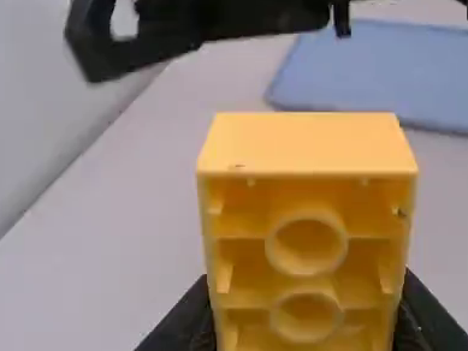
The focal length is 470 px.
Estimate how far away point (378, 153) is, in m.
0.077
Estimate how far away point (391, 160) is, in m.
0.075
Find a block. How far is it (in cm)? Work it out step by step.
Pixel: (308, 195)
Edge pixels: (205, 249), (407, 249)
Span in pixels = 407 − 205 = 202 px
Actual span ≈ 3.3 cm
Depth = focal length × actual span / span in pixels = 470 × 3.3 / 202 = 7.7 cm
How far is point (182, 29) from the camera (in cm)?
16.3
